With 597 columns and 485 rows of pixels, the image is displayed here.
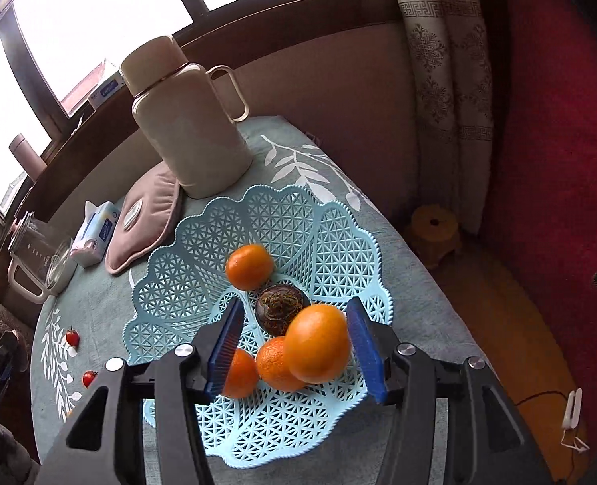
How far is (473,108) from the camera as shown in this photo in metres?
0.505

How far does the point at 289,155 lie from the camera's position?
0.331m

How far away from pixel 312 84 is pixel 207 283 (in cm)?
55.9

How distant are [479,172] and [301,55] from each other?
2.178ft

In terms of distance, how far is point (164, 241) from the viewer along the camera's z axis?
0.304 meters

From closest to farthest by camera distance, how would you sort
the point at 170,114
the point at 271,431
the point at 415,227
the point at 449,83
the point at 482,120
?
the point at 271,431
the point at 170,114
the point at 449,83
the point at 482,120
the point at 415,227

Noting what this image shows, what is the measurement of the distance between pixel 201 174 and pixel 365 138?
0.564 meters

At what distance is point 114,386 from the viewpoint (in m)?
0.051

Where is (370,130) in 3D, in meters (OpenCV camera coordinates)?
(0.225, -0.347, 0.688)

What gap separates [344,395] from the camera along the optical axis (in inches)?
4.51

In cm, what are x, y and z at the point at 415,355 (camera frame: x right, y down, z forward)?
(4.0, 3.9, 7.1)

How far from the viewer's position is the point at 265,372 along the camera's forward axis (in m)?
0.137

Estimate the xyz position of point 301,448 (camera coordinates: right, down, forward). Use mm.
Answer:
(2, 101, 89)

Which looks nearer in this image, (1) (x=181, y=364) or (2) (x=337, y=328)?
(1) (x=181, y=364)

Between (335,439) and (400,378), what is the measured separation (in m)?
0.107

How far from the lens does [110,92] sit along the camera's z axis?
35.8 centimetres

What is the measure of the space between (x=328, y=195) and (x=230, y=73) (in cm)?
23.8

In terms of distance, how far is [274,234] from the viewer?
0.225 m

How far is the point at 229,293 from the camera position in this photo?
8.92 inches

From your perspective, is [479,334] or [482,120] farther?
[479,334]

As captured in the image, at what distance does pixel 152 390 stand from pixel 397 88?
33.19 inches

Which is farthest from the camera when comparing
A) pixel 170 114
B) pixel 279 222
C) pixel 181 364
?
pixel 170 114

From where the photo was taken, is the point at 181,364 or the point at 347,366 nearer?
the point at 181,364
